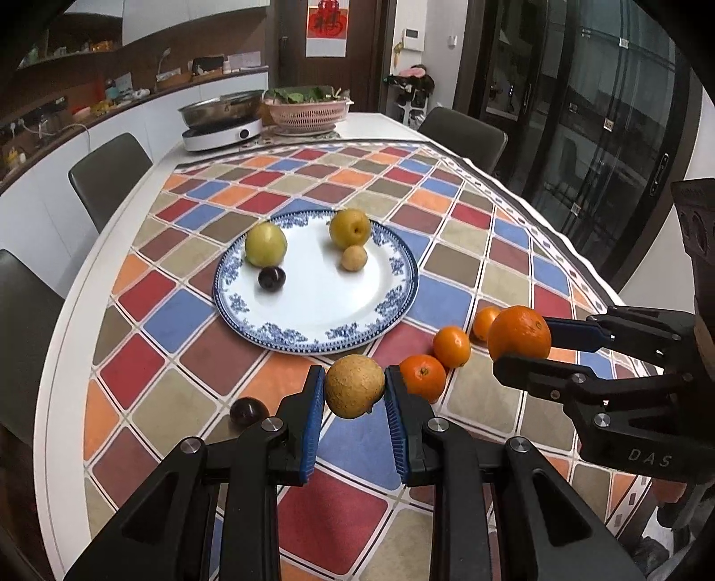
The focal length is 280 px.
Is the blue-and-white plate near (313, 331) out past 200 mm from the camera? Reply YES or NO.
YES.

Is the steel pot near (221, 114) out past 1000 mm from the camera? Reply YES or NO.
NO.

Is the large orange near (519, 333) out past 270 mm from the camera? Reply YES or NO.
NO.

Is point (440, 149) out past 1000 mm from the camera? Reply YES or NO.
NO.

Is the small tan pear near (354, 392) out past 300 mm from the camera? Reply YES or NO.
NO.

